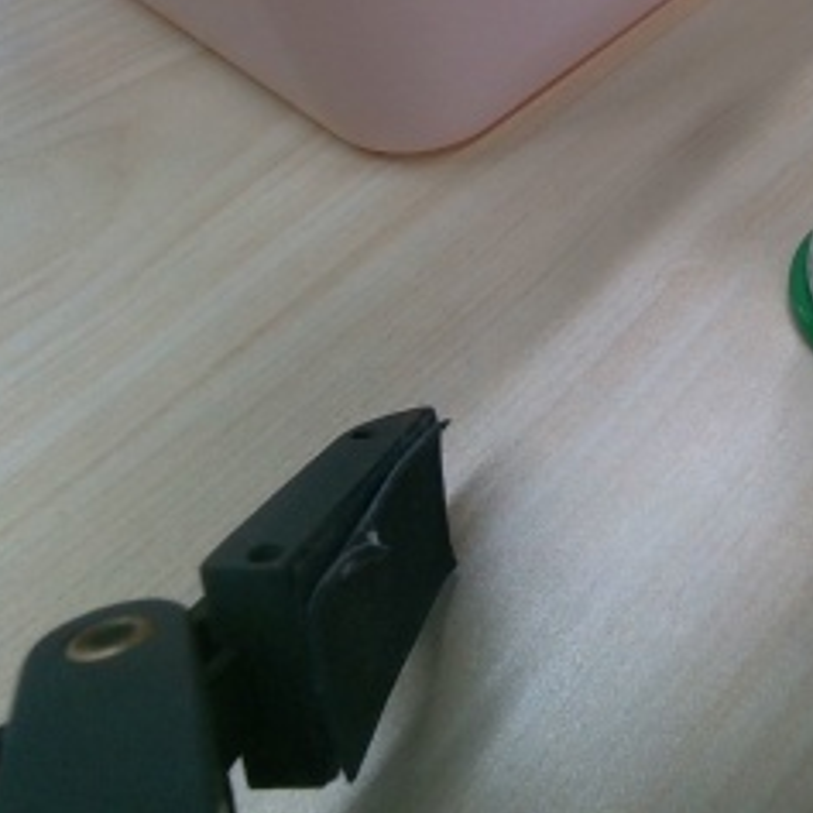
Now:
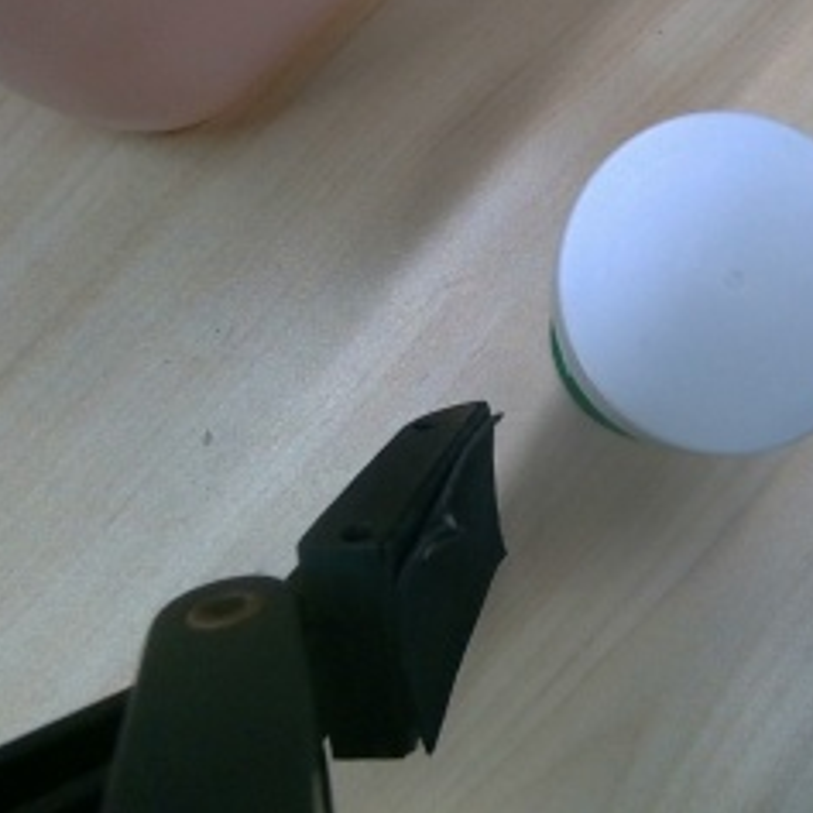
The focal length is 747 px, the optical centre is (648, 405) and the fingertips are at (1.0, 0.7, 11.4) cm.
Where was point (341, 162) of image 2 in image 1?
[570, 176]
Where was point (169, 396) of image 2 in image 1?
[390, 365]
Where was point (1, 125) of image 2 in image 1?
[287, 167]
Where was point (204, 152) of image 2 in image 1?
[447, 177]
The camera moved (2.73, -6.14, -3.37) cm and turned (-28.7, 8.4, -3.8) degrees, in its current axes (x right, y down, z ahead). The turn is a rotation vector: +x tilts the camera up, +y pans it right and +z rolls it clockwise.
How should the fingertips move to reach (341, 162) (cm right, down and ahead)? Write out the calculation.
Same point in image 1: (570, 176)
Lens distortion: small
Without the rotation = (570, 176) rotated by (28.7, -8.4, 3.8) degrees = (440, -393)
Disparity in y = -393 − 162 = -555 px
Pixels from centre = -393 − 405 = -798 px
Depth = (focal length × move down − pixels from centre × move ahead) / disparity = (747 × (-6.14) − (-798) × (-3.37)) / (-555) = (-4586.58 − 2689.26) / (-555) = -7275.84 / (-555) = 13.1 cm
Right of the camera = (x − centre x) × depth / focal length = (341 − 648) × 13.1 / 747 = -5.4 cm
Down from the camera = (y − centre y) × depth / focal length = (162 − 405) × 13.1 / 747 = -4.3 cm
From the fingertips = (right, down, depth) − fingertips = (-5.4, -4.3, 13.1) − (1.0, 0.7, 11.4) = (-6.4, -5.0, 1.7) cm
Is that point where the fingertips would close? no
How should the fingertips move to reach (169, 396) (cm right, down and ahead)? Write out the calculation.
Same point in image 1: (390, 365)
Lens distortion: small
Without the rotation = (390, 365) rotated by (28.7, -8.4, 3.8) degrees = (212, -106)
Disparity in y = -106 − 396 = -502 px
Pixels from centre = -106 − 405 = -511 px
Depth = (focal length × move down − pixels from centre × move ahead) / disparity = (747 × (-6.14) − (-511) × (-3.37)) / (-502) = (-4586.58 − 1722.07) / (-502) = -6308.65 / (-502) = 12.6 cm
Right of the camera = (x − centre x) × depth / focal length = (169 − 648) × 12.6 / 747 = -8.1 cm
Down from the camera = (y − centre y) × depth / focal length = (396 − 405) × 12.6 / 747 = -0.2 cm
From the fingertips = (right, down, depth) − fingertips = (-8.1, -0.2, 12.6) − (1.0, 0.7, 11.4) = (-9.1, -0.9, 1.2) cm
Is that point where the fingertips would close? no
